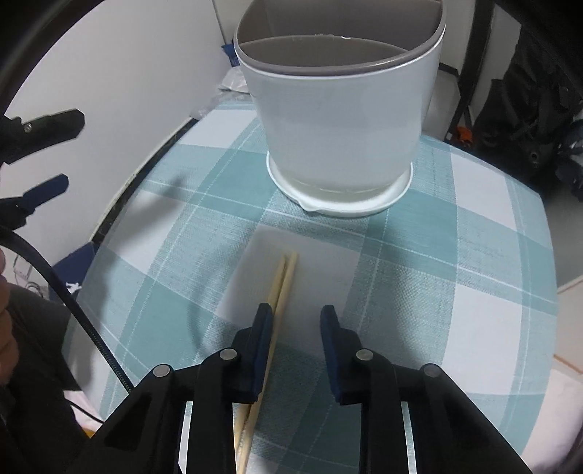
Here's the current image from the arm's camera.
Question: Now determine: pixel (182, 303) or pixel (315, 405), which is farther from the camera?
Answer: Pixel (182, 303).

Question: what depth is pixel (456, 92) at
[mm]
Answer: The depth is 1002 mm.

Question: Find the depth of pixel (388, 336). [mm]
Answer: Roughly 118 mm.

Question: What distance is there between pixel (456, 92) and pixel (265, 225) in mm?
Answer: I get 1854 mm.

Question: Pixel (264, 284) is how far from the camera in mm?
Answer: It's 139 mm away.

